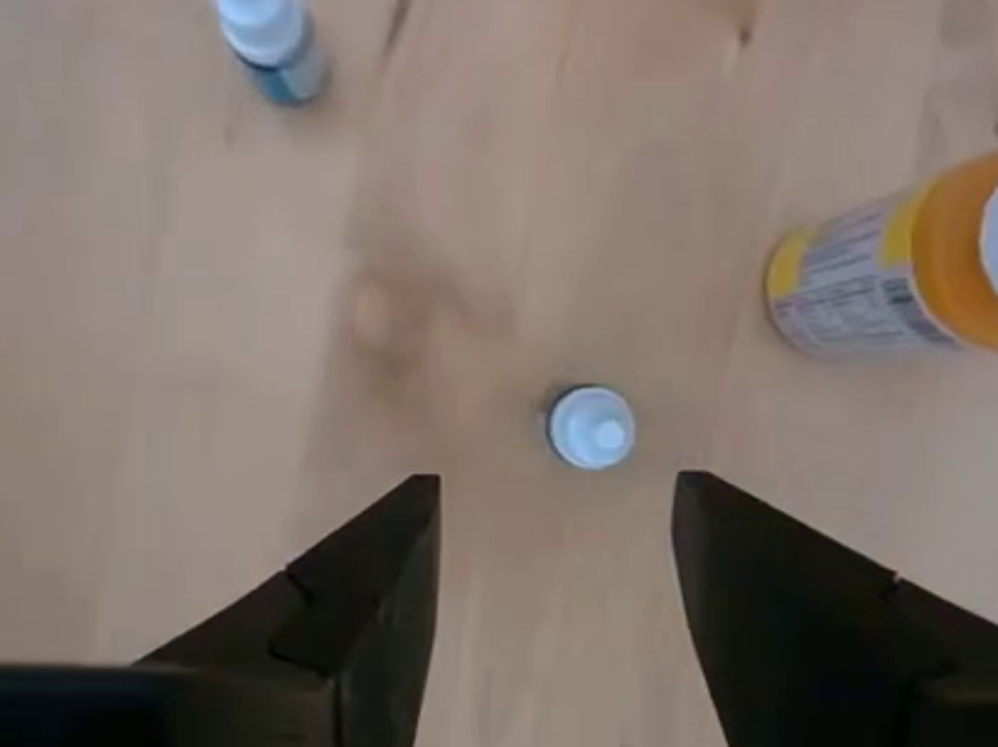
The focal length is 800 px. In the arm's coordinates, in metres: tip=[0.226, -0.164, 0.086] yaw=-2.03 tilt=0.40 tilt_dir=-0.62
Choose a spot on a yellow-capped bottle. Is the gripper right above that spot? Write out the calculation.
Yellow-capped bottle: pixel (984, 246)
Going straight down, the gripper lands at: (477, 464)
Offset right in the image ≈ 0.074 m
Offset up in the image ≈ 0.040 m
Image right, in the arm's axes = (cos(yaw), sin(yaw)) = (cos(-2.03), sin(-2.03)) = (-0.443, -0.896)
Image up, in the arm's axes = (-sin(yaw), cos(yaw)) = (0.896, -0.443)
Move = offset right · image right + offset up · image up = 0.074 · (-0.443, -0.896) + 0.040 · (0.896, -0.443) = (0.003, -0.084) m
Target = tip + move = (0.226, -0.164) + (0.003, -0.084) = (0.229, -0.248) m
Length of the move = √(0.003² + (-0.084)²) = 0.084 m
Lined up (within 0.02 m)? 0.084 ≥ 0.02, so no
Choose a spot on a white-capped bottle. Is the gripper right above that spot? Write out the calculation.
White-capped bottle: pixel (591, 428)
Going straight down, the gripper lands at: (477, 464)
Offset right in the image ≈ 0.022 m
Offset up in the image ≈ 0.010 m
Image right, in the arm's axes = (cos(yaw), sin(yaw)) = (cos(-2.03), sin(-2.03)) = (-0.443, -0.896)
Image up, in the arm's axes = (-sin(yaw), cos(yaw)) = (0.896, -0.443)
Move = offset right · image right + offset up · image up = 0.022 · (-0.443, -0.896) + 0.010 · (0.896, -0.443) = (-0.001, -0.024) m
Target = tip + move = (0.226, -0.164) + (-0.001, -0.024) = (0.225, -0.188) m
Length of the move = √((-0.001)² + (-0.024)²) = 0.024 m
Lined up (within 0.02 m)? 0.024 ≥ 0.02, so no
